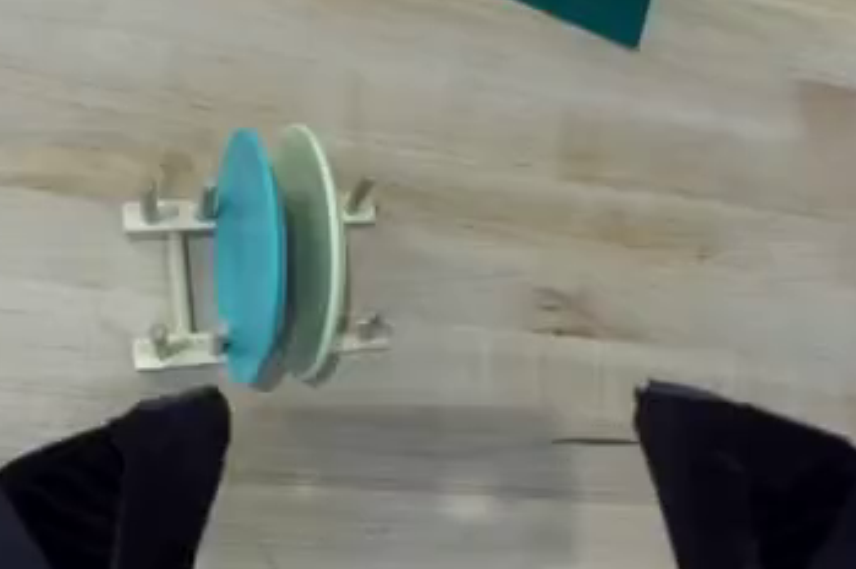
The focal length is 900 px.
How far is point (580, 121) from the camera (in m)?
0.527
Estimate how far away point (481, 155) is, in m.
0.508
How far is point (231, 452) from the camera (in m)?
0.451
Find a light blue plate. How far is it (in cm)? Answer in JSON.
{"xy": [248, 226], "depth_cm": 38.2}
